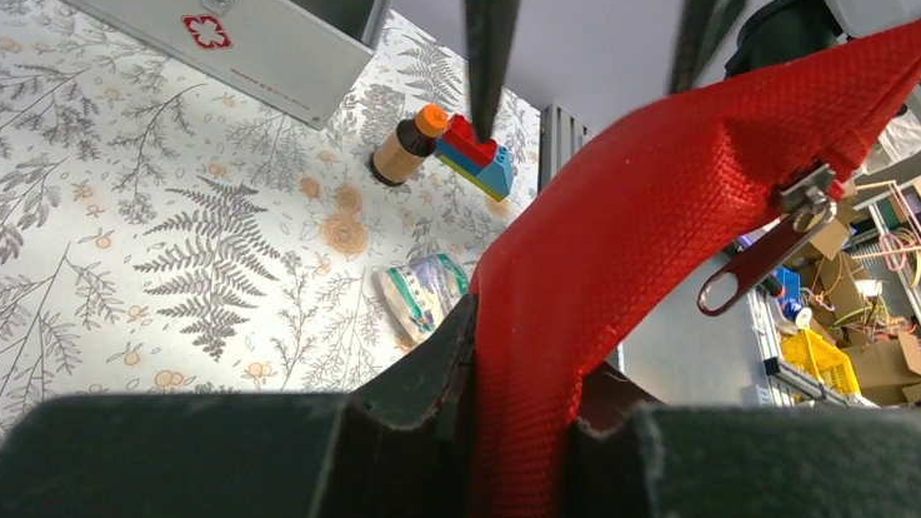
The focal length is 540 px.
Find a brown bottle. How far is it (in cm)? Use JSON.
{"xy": [411, 143], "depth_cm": 53.5}
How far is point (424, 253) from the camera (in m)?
0.568
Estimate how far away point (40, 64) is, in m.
0.409
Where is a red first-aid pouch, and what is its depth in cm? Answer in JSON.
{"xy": [665, 189], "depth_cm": 7.6}
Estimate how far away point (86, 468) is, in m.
0.031
